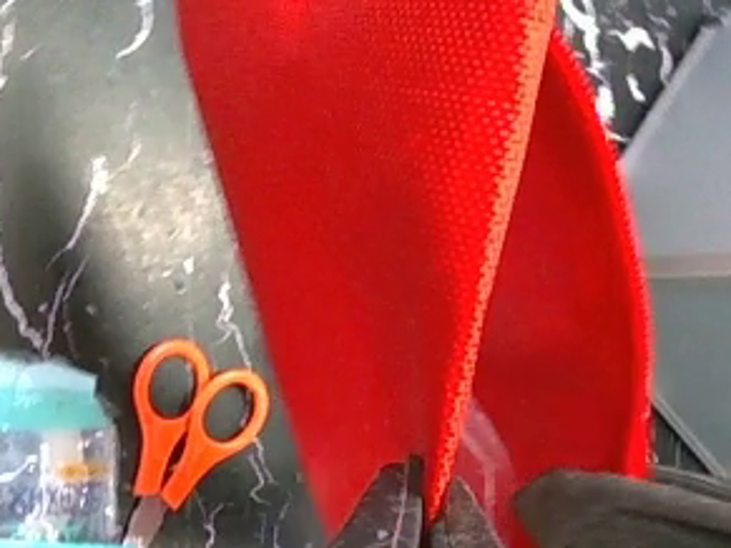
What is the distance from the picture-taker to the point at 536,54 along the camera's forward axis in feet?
0.42

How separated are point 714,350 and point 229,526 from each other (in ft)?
0.59

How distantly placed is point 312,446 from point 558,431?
4.8cm

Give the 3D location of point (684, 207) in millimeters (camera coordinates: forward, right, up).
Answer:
(344, 113, 23)

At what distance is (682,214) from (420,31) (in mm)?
224

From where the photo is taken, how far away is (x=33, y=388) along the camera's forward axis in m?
0.26

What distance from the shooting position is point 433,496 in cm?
12.5

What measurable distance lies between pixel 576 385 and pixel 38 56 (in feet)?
0.59

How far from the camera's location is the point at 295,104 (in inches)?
6.60

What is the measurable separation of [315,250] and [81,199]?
142 millimetres

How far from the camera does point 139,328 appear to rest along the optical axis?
0.967 ft

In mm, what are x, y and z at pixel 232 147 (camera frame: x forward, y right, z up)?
(183, -24, 23)

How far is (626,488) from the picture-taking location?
6.85 inches

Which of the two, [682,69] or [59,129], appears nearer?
[59,129]

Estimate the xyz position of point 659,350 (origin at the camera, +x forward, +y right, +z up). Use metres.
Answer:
(0.368, 0.112, -0.029)

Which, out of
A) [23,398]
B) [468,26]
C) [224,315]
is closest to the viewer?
[468,26]

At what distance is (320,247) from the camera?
16.5cm

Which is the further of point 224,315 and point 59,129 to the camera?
point 224,315

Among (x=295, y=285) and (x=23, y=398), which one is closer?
(x=295, y=285)

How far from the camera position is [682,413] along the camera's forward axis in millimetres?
400

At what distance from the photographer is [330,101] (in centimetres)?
15.9

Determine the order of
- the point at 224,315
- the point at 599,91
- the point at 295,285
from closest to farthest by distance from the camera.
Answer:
the point at 295,285
the point at 224,315
the point at 599,91

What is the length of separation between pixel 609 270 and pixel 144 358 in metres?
0.16
